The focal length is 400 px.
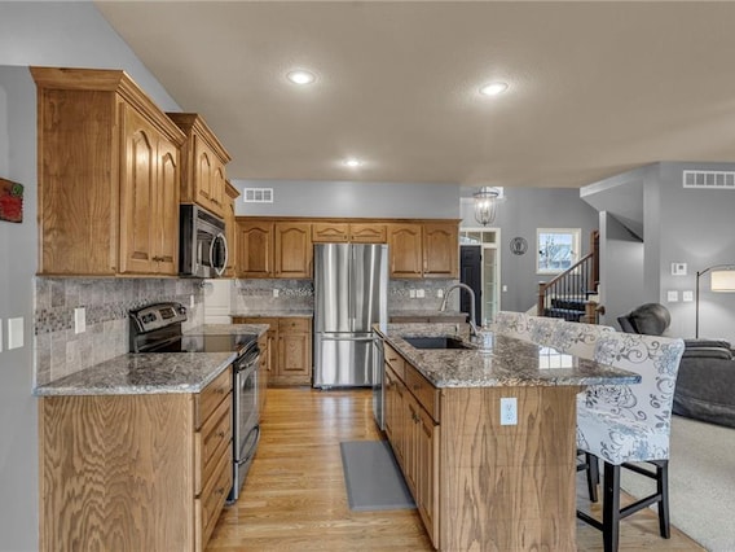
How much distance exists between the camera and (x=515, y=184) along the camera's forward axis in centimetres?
587

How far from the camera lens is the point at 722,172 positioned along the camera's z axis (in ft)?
16.3

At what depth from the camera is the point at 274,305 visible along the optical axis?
5520 mm

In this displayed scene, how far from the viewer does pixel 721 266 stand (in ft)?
15.9

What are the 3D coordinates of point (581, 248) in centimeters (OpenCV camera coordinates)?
(501, -65, 966)

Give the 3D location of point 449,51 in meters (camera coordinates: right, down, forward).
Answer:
(0.47, -1.30, 2.35)

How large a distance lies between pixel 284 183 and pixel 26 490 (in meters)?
4.45

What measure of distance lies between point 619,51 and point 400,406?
248cm

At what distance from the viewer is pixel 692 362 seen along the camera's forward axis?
147 inches

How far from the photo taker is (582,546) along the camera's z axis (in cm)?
208

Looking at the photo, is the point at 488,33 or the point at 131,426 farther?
the point at 488,33

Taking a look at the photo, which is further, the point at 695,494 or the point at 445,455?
the point at 695,494

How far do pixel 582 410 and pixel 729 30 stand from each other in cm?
217

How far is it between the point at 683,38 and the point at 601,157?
241cm

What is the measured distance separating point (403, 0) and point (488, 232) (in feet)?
26.7

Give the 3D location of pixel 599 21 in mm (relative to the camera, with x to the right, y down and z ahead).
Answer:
(1184, -1301, 2107)

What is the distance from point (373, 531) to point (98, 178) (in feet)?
7.18

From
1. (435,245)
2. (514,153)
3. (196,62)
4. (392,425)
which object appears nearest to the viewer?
(196,62)

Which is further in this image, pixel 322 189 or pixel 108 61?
pixel 322 189

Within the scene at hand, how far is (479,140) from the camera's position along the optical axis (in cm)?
391

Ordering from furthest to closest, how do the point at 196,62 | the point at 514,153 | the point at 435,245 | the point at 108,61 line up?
the point at 435,245 → the point at 514,153 → the point at 196,62 → the point at 108,61

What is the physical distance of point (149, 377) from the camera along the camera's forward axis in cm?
175

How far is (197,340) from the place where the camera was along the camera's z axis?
2.81 metres
